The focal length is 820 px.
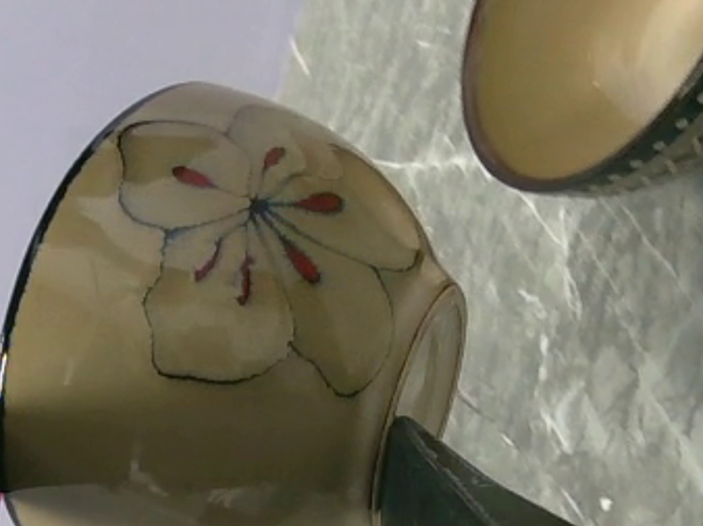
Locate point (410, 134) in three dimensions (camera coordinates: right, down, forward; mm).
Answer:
(29, -67, 446)

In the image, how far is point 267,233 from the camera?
0.136 metres

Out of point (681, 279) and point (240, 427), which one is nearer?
point (240, 427)

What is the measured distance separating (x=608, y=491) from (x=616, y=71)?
138 millimetres

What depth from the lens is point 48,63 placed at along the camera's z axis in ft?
1.927

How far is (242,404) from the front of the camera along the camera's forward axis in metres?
0.128

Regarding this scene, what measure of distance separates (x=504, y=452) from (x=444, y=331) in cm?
18.7

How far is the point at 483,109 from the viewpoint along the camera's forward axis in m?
0.284

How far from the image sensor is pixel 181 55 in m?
0.620

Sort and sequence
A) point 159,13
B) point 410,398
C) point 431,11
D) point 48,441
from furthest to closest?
point 159,13 → point 431,11 → point 410,398 → point 48,441

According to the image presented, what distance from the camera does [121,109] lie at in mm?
616

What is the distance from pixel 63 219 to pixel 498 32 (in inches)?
7.77

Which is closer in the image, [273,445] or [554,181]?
[273,445]

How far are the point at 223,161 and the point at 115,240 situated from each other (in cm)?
2.4

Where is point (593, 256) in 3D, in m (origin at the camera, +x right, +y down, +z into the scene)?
(0.085, -0.001, 0.307)

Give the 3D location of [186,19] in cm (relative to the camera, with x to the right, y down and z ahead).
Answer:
(-12.5, -18.2, 61.3)

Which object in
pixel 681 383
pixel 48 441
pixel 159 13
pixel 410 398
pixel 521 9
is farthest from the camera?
pixel 159 13

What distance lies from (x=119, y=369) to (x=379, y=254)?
4.9 cm

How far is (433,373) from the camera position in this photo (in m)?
0.158

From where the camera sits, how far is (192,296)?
5.03 inches

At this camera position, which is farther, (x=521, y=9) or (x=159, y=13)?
(x=159, y=13)

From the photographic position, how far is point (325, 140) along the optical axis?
15.9 cm

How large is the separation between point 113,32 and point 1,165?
13.1 cm
